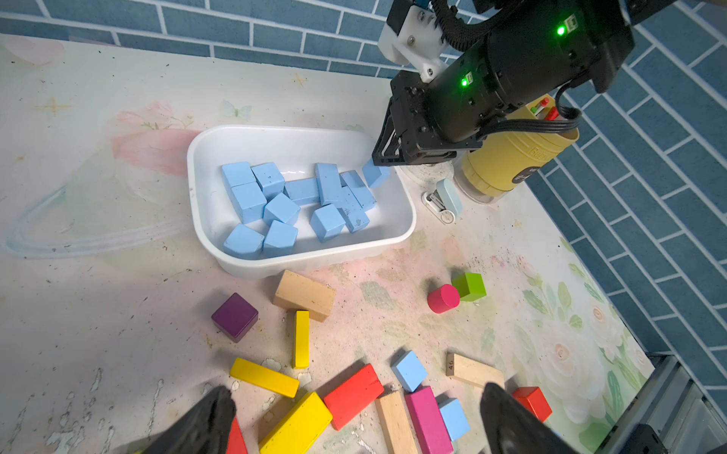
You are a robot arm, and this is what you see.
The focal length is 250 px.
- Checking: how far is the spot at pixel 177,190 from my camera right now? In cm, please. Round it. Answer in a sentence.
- In this image, the depth of the spot at pixel 177,190 is roughly 30 centimeters.
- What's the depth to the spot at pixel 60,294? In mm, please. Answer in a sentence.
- The range from the camera to the spot at pixel 60,294 is 220 millimeters.
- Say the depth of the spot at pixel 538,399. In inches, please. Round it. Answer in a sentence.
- From where the picture was taken, the spot at pixel 538,399 is about 12 inches away.
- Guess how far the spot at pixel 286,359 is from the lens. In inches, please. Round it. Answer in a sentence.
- The spot at pixel 286,359 sits 10 inches from the camera.
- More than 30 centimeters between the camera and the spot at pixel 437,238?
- Yes.
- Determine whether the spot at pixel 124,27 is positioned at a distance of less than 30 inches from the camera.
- Yes.
